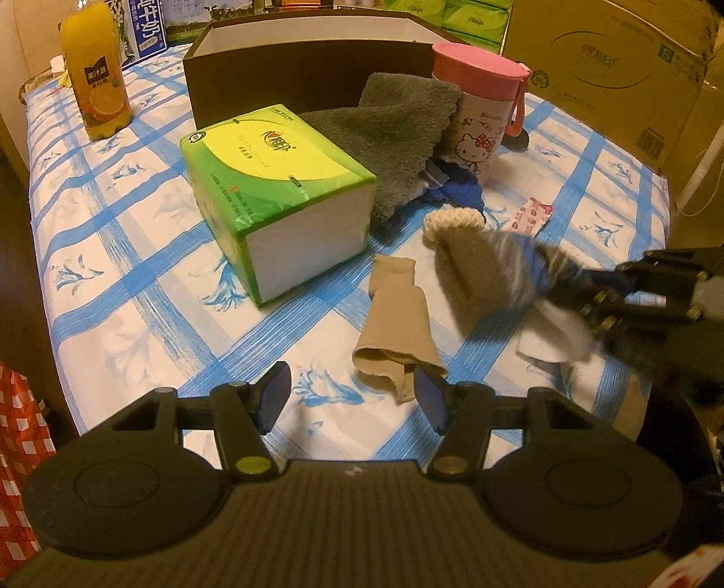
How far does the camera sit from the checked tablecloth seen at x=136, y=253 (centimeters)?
25.7 cm
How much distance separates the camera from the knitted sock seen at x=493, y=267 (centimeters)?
19.7 cm
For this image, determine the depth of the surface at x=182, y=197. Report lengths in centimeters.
30.0 cm
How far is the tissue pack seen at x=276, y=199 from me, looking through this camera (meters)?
0.184 m
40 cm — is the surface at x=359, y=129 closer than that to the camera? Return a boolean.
true
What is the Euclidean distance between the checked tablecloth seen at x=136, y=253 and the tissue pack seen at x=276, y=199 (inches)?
6.6 in
